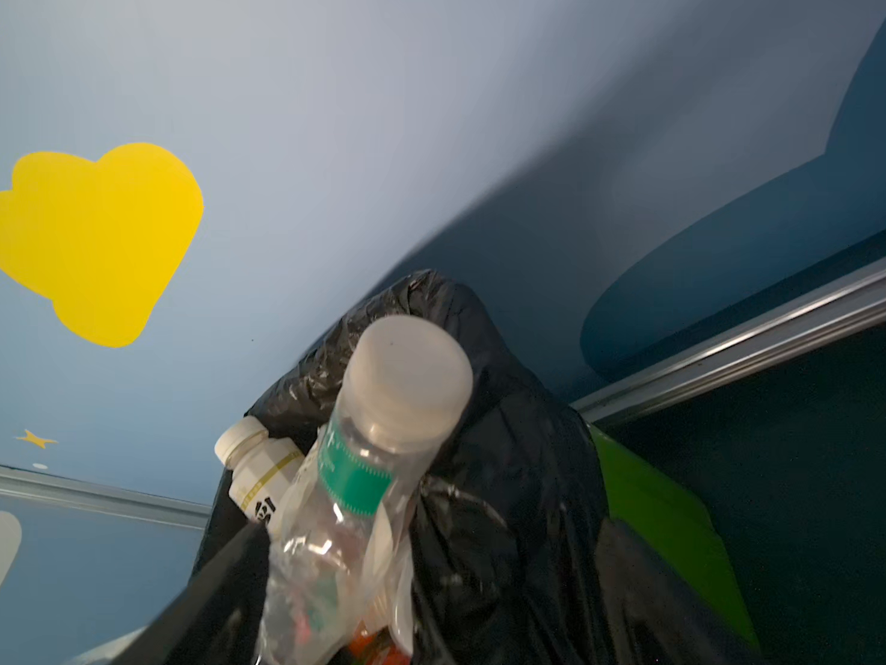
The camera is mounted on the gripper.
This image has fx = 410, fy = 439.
Pointing the TCP at the whitish cap at 411,380 means moving it in the image up.
In the gripper's forward direction, the gap from the tips to the whitish cap at 411,380 measures 2 in.
